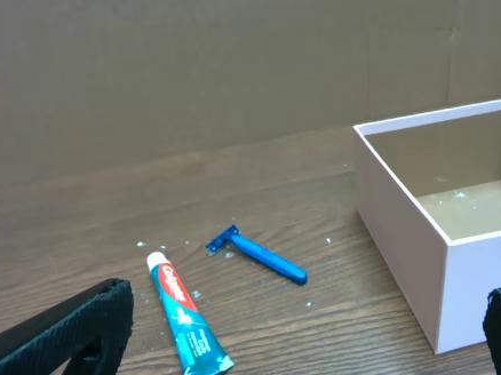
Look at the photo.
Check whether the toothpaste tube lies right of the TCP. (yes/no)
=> no
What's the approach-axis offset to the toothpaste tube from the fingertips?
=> around 108 millimeters
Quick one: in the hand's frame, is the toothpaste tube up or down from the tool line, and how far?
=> down: 166 millimeters
